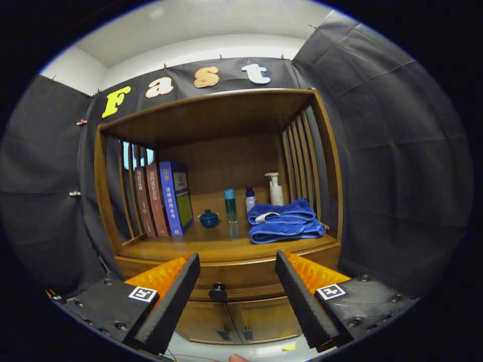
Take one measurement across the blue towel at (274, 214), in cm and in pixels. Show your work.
Physical size ~ 16.4 cm
Edges: (247, 218), (312, 210)
Size in the image = sqrt((312 - 247)**2 + (218 - 210)**2) = 65 px
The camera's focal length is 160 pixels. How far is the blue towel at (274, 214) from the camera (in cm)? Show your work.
Distance from the camera = focal length * physical size / size in the image = 160 * 16.4 / 65 = 40.4 cm
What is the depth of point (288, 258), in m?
0.125
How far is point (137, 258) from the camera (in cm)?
30.7
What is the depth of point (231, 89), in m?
1.002
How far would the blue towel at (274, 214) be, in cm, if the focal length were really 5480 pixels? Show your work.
Distance from the camera = focal length * physical size / size in the image = 5480 * 16.4 / 65 = 1382.6 cm
